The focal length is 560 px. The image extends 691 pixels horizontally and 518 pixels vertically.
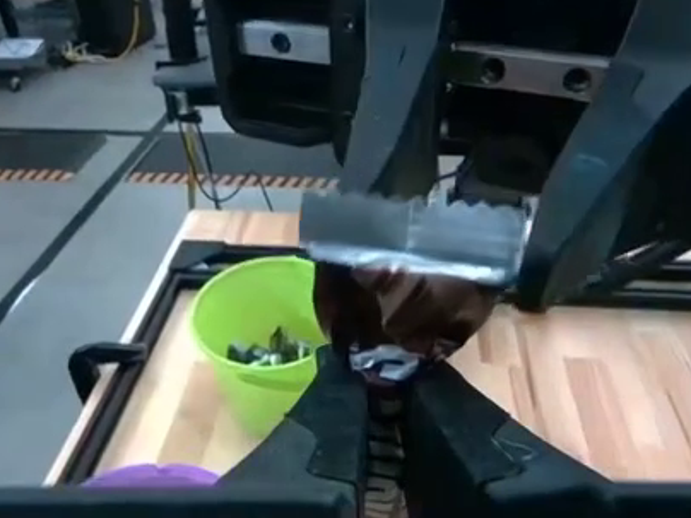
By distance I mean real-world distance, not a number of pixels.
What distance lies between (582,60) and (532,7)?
0.67 inches

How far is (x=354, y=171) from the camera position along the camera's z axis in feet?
0.318

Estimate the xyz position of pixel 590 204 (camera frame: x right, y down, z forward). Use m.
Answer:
(0.036, -0.008, 0.083)

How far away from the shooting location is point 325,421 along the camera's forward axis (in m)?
0.073

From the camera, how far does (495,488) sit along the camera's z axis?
0.185 feet

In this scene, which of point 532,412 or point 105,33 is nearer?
point 532,412

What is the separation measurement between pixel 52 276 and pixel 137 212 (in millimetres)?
479

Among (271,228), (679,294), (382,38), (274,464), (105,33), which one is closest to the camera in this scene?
(274,464)

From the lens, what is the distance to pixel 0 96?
11.839 ft

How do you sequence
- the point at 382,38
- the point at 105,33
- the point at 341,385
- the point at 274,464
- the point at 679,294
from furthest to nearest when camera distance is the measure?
1. the point at 105,33
2. the point at 679,294
3. the point at 382,38
4. the point at 341,385
5. the point at 274,464

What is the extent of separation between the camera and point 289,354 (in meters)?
0.572

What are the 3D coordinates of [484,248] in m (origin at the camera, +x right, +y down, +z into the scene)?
(0.021, -0.002, 0.085)

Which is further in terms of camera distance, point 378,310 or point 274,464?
point 378,310

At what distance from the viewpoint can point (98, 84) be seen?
12.206 feet

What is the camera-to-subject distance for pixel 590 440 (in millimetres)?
513

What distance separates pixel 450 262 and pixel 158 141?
317.0 cm

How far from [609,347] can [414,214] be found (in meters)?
0.597

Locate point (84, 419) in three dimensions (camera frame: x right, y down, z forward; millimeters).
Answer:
(-254, 156, 526)

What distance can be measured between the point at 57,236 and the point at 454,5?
2.498 meters

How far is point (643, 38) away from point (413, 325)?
0.222 ft

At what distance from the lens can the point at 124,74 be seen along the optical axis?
3894mm

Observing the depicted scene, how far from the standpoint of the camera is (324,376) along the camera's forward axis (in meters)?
0.089

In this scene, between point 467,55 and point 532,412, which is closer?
point 467,55
